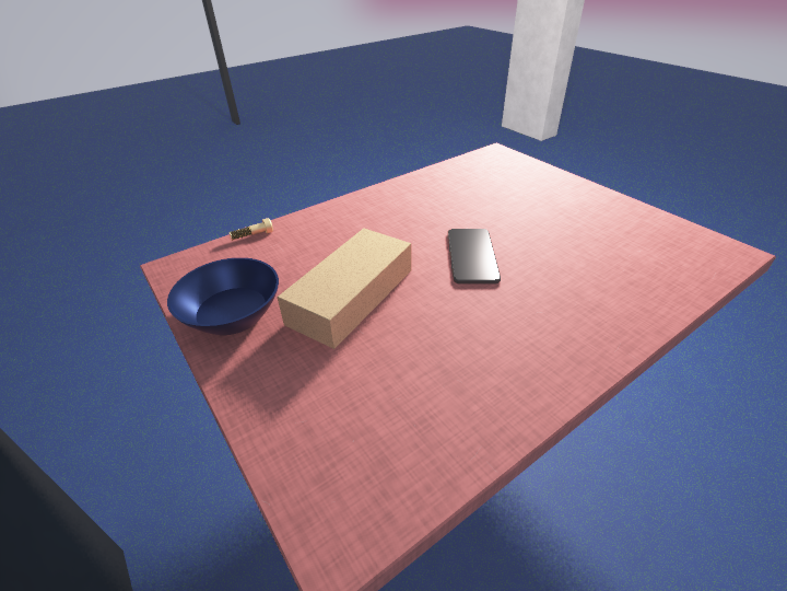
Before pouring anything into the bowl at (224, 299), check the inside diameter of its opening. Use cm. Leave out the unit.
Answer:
13.4
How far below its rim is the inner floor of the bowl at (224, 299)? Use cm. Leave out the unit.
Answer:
3.6
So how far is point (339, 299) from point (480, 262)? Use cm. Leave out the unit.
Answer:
24.0
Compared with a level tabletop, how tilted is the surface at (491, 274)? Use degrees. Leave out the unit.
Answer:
1
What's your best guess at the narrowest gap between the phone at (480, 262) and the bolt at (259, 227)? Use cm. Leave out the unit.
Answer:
29.5
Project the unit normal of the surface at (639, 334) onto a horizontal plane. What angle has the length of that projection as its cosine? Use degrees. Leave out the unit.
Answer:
90
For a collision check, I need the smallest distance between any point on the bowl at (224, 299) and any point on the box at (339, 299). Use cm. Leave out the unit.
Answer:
0.9
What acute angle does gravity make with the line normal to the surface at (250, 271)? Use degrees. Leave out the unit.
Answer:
59
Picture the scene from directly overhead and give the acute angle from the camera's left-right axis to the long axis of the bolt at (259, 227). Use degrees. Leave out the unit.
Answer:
29
